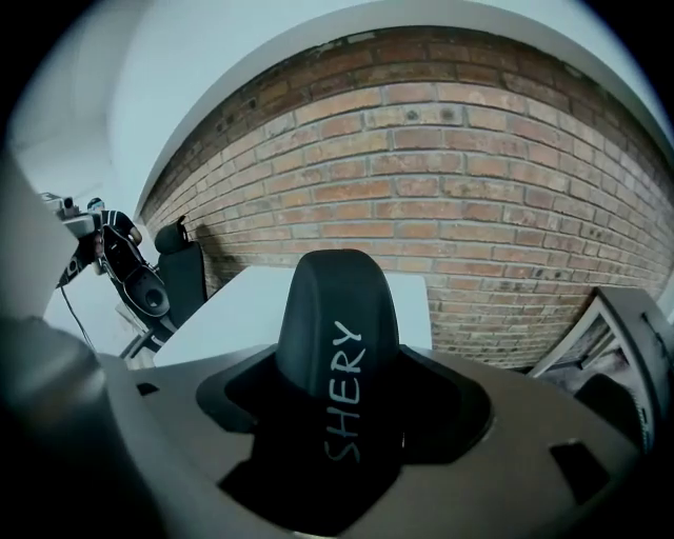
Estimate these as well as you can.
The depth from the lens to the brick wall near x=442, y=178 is 32.5 cm.
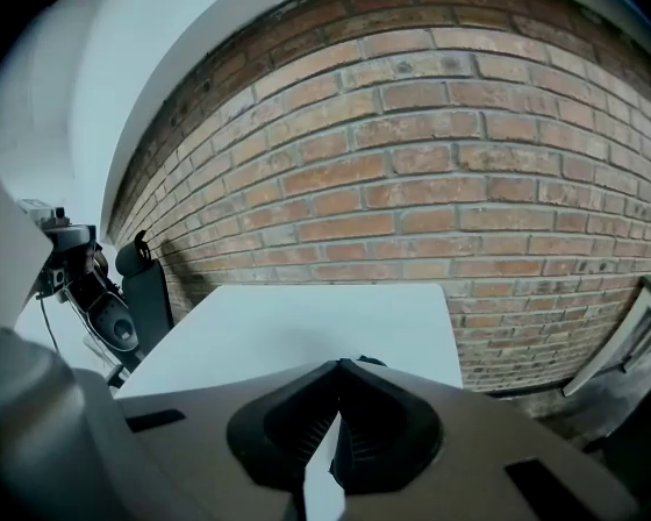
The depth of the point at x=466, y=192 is 26.9 cm.
